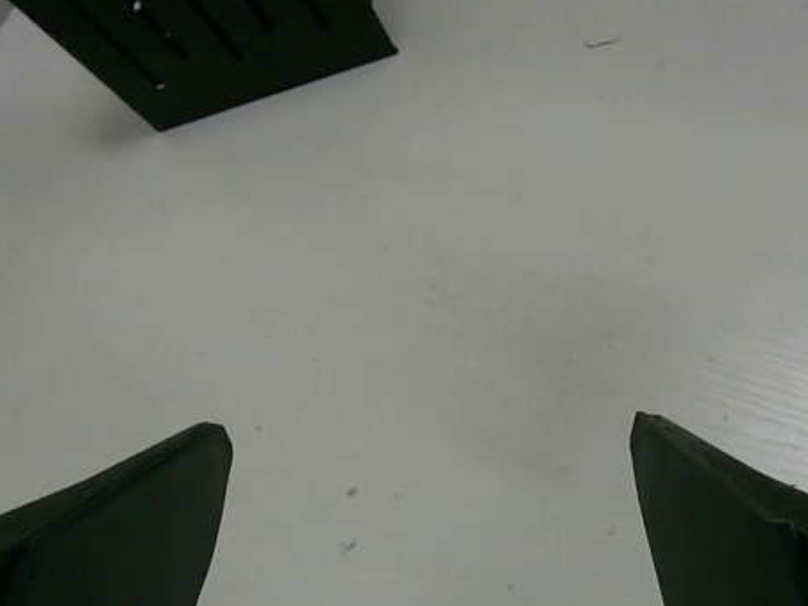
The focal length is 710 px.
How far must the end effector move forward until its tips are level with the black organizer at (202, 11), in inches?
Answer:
13.2
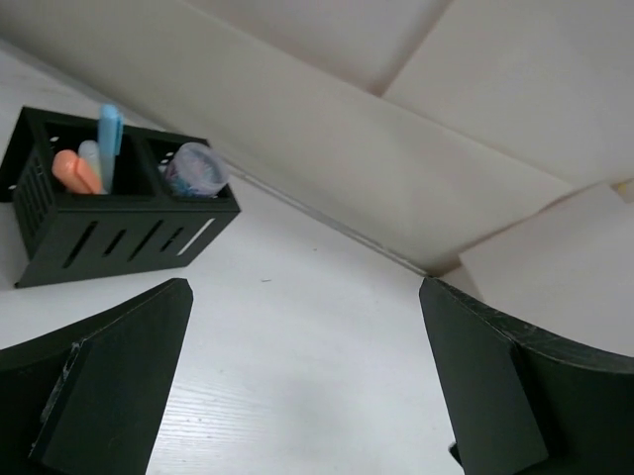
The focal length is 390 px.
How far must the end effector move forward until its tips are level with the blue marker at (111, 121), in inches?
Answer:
8.4
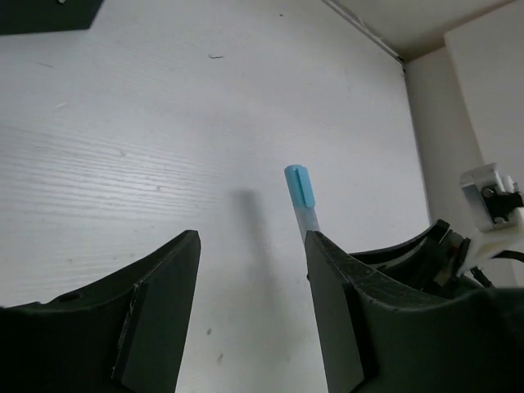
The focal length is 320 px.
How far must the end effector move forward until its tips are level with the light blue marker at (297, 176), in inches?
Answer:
5.3
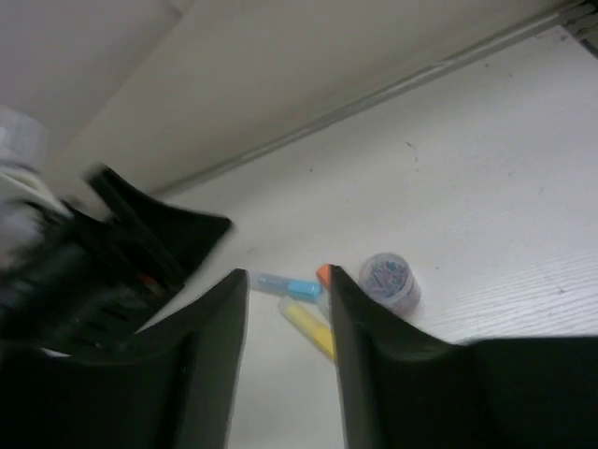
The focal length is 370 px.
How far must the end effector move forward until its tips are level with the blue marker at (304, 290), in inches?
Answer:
6.6
